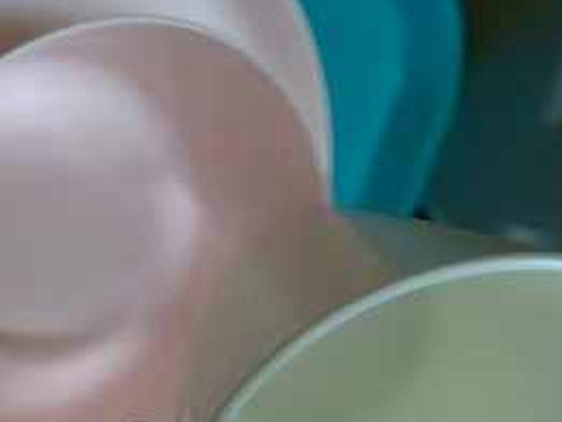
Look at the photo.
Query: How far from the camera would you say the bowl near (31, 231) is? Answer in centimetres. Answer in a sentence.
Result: The range from the camera to the bowl near (31, 231) is 17.6 centimetres.
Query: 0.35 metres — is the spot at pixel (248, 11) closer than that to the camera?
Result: yes
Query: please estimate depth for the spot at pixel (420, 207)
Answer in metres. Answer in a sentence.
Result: From the viewpoint of this photo, the spot at pixel (420, 207) is 0.273 metres away.
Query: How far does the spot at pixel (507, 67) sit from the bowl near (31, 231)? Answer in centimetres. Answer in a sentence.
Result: The spot at pixel (507, 67) lies at a distance from the bowl near (31, 231) of about 17.8 centimetres.
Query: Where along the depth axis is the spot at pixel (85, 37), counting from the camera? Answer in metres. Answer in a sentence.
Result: The spot at pixel (85, 37) has a depth from the camera of 0.162 metres.
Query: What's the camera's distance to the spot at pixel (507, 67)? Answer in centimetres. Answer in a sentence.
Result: From where the picture was taken, the spot at pixel (507, 67) is about 26.4 centimetres away.
